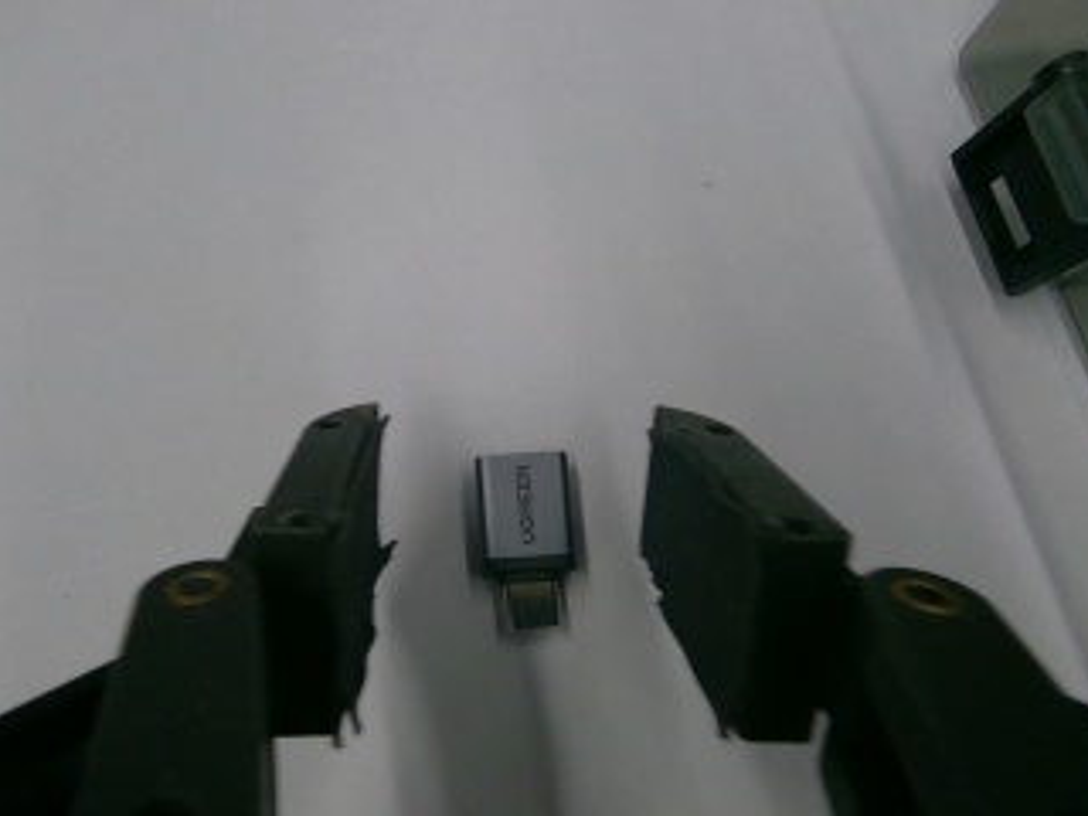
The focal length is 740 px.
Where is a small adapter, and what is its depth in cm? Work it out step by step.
Pixel: (525, 481)
Edge pixels: (523, 453), (533, 626)
Size in pixels = √((533 - 523)² + (626 - 453)²) = 173 px
Real size ≈ 2.6 cm
Distance from the camera = focal length · real size / size in pixels = 740 · 2.6 / 173 = 11.1 cm
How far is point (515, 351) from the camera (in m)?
0.127
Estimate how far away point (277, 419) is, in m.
0.126
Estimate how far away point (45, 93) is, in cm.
15.1
